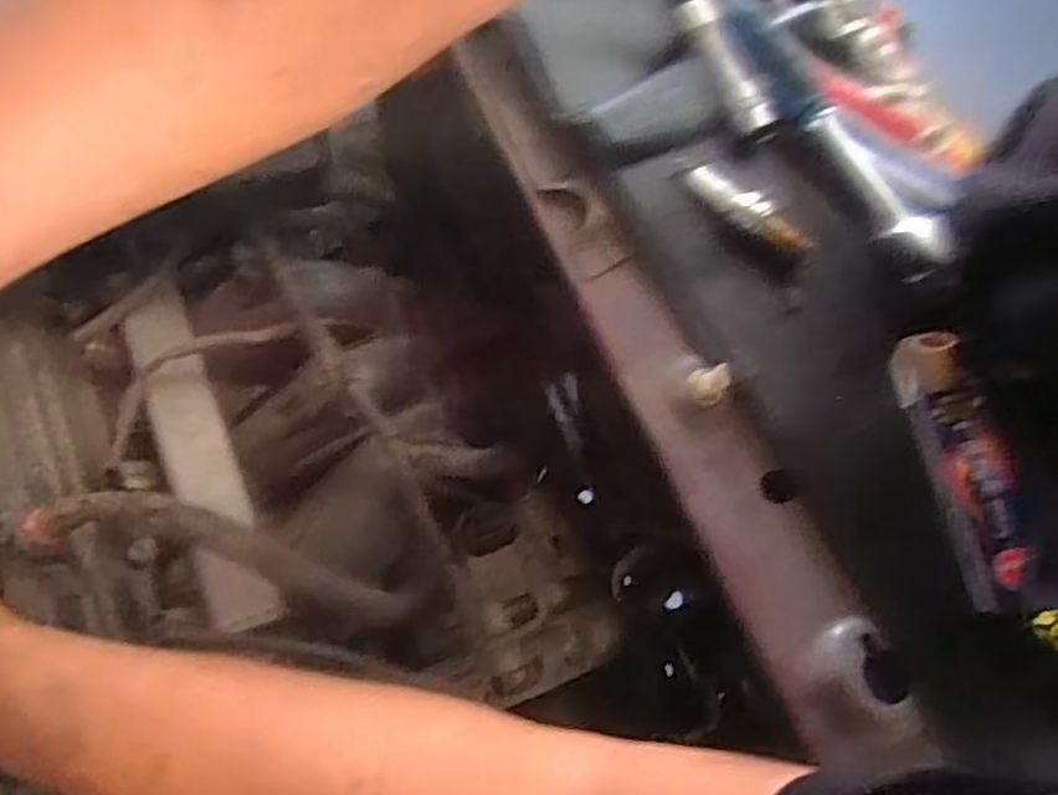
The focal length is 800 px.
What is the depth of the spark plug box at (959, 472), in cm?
34.2
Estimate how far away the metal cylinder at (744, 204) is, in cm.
38.9
